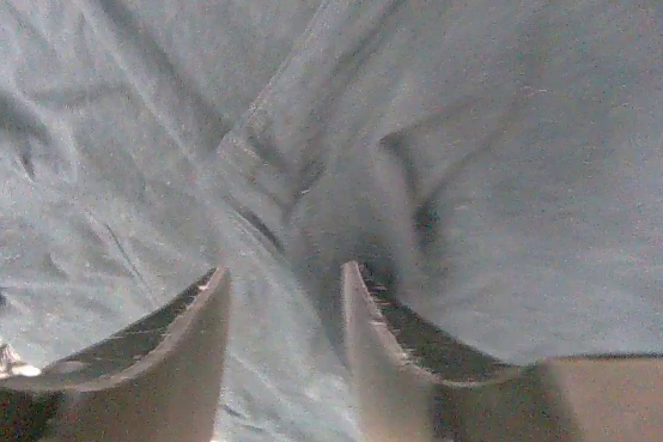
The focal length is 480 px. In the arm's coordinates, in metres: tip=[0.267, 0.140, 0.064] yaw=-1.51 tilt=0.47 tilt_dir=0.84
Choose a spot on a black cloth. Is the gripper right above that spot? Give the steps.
Black cloth: pixel (439, 104)
Spot straight below the gripper: (317, 223)
Offset right in the picture: about 0.038 m
Offset up in the picture: about 0.048 m
Picture right, in the arm's axes = (cos(yaw), sin(yaw)) = (cos(-1.51), sin(-1.51)) = (0.061, -0.998)
Picture up, in the arm's axes = (-sin(yaw), cos(yaw)) = (0.998, 0.061)
Move = offset right * picture right + offset up * picture up = 0.038 * (0.061, -0.998) + 0.048 * (0.998, 0.061) = (0.050, -0.035) m
Goal = tip + move = (0.267, 0.140) + (0.050, -0.035) = (0.317, 0.105) m
Distance to move = sqrt(0.050^2 + (-0.035)^2) = 0.061 m
Lined up (within 0.02 m)? 0.061 >= 0.02, so no
